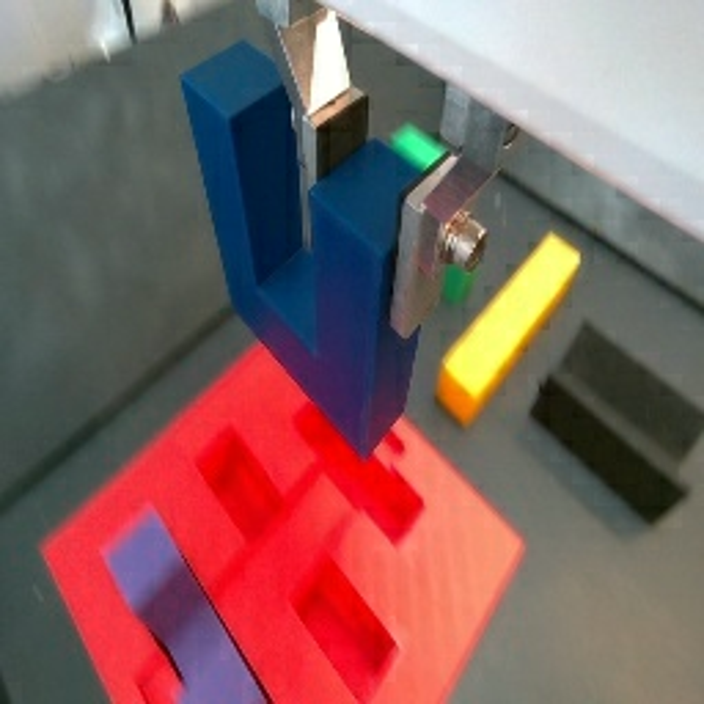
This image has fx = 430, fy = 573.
- How much is the distance from the point at (573, 196) to the point at (345, 523)?
a. 44 inches b. 70 inches c. 28 inches d. 18 inches
- d
- Is the point at (306, 493) nearer to the camera than the point at (378, 419), or the other way round?
a. the point at (306, 493) b. the point at (378, 419)
- b
- Estimate the distance between the camera and the point at (573, 196).
a. 21 inches b. 2 inches c. 10 inches d. 5 inches
- a
- The point at (295, 592) is it farther from camera than the point at (361, 391)?
a. Yes b. No
- a
- the depth at the point at (600, 248)?
a. 207 inches b. 45 inches c. 96 inches d. 21 inches
- d
- Could you work out the distance between the point at (361, 391) and the point at (295, 592)?
a. 6 inches b. 12 inches
- a
